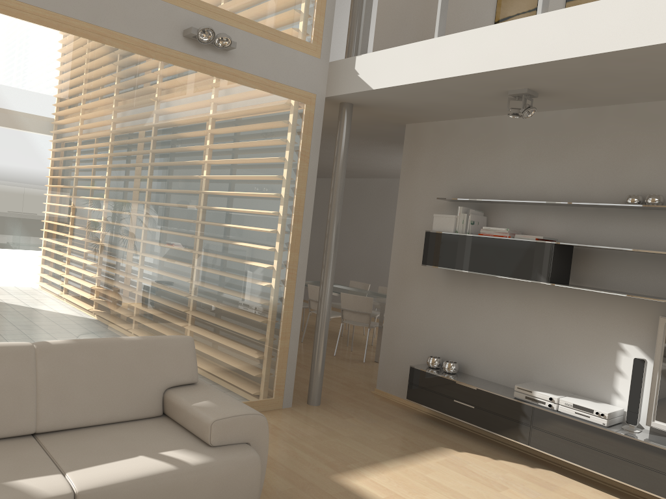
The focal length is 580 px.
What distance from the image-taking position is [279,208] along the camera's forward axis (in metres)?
4.75

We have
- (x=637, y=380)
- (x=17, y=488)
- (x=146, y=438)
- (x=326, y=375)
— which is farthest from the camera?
(x=326, y=375)

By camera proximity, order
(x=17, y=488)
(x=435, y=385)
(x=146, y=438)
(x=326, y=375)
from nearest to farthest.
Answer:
(x=17, y=488) < (x=146, y=438) < (x=435, y=385) < (x=326, y=375)

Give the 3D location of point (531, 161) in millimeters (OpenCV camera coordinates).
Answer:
(1603, -713, 4669)

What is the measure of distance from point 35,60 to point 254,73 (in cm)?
156

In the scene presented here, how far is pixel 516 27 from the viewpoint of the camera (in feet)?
11.8

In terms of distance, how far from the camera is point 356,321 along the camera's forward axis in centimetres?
722

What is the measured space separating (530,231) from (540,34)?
167 cm

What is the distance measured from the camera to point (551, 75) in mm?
3673

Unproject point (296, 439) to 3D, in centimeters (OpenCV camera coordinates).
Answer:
(-27, 141, 427)

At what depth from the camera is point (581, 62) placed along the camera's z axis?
11.0 ft

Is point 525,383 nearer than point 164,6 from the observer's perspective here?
No

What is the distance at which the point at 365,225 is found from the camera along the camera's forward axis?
11.5 m

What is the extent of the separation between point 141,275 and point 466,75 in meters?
2.62

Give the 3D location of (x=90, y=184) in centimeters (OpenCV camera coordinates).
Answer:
(-157, -42, 374)

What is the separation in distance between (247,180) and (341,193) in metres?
0.95

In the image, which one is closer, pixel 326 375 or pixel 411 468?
pixel 411 468

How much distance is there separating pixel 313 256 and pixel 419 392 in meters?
7.81

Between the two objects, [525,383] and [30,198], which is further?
[525,383]

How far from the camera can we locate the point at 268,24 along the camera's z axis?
4505 mm

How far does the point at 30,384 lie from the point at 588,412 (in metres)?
3.44

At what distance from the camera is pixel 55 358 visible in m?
2.90

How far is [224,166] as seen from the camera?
14.3 ft
